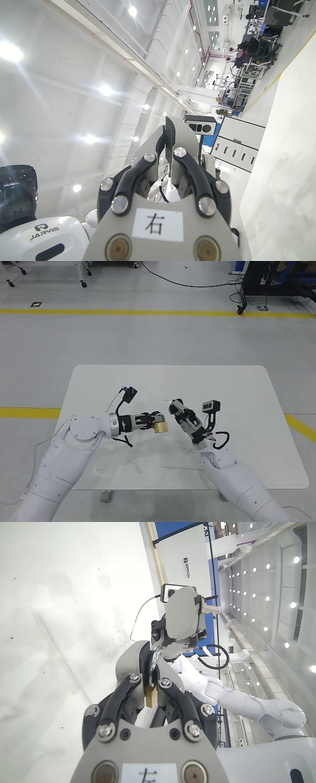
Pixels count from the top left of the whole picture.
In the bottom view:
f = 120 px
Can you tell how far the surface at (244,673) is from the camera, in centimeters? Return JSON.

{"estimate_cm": 604.2}

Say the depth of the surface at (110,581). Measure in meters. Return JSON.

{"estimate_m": 0.310}

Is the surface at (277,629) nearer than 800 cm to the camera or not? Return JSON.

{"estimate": true}

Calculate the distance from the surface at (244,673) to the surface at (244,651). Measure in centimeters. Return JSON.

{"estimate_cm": 114.4}

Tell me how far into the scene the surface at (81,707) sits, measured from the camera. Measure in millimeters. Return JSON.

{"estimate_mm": 228}

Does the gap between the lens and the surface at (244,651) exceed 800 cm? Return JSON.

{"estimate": false}

